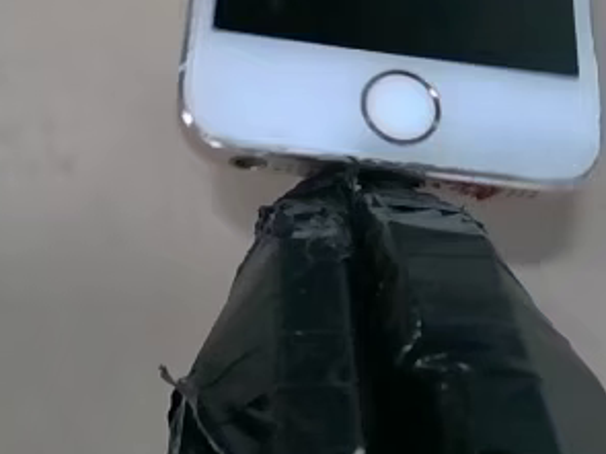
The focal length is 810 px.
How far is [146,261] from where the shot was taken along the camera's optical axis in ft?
0.366

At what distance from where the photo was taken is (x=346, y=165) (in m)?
0.101

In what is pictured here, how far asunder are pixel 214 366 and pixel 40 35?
0.069m

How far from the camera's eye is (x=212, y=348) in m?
0.069

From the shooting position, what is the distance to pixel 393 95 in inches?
4.07

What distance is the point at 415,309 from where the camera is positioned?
2.64 inches

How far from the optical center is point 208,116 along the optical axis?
0.327ft

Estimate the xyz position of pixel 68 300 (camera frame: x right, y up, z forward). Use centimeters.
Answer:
(-3.2, -1.0, 10.9)

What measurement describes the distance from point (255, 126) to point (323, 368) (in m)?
0.045

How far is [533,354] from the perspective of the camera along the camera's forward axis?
0.213 feet

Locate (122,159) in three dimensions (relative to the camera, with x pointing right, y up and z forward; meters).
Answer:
(-0.026, 0.010, 0.114)

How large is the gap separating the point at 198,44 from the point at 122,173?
24 mm

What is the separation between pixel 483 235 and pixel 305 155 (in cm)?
3.0

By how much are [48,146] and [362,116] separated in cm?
4.5

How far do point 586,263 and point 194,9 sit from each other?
0.219 ft

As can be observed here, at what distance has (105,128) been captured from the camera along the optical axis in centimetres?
11.4

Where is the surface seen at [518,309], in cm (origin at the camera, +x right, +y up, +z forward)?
(1.8, -0.7, 6.9)

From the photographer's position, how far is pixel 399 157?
10.2 centimetres
